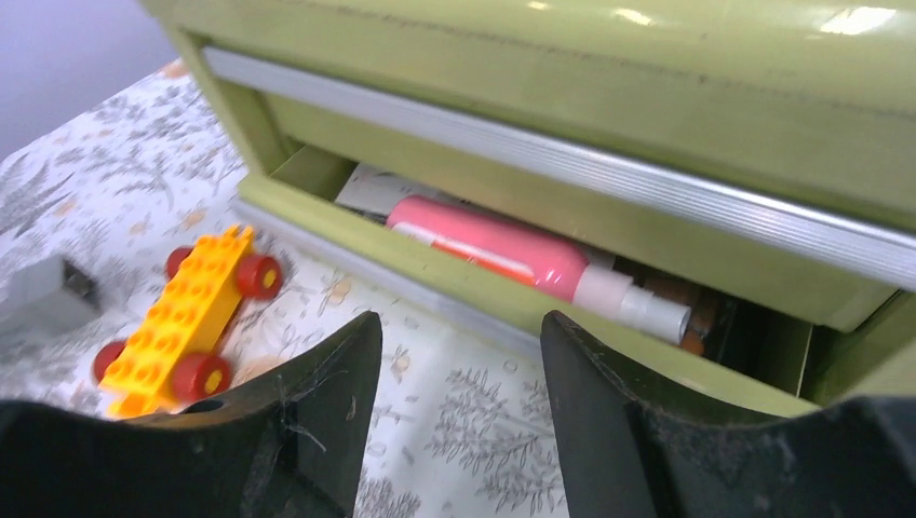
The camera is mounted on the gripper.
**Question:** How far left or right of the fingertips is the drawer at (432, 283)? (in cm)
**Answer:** Best guess: 1.1 centimetres left.

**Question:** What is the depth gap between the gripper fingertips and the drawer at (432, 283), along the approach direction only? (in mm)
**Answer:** Approx. 28 millimetres.

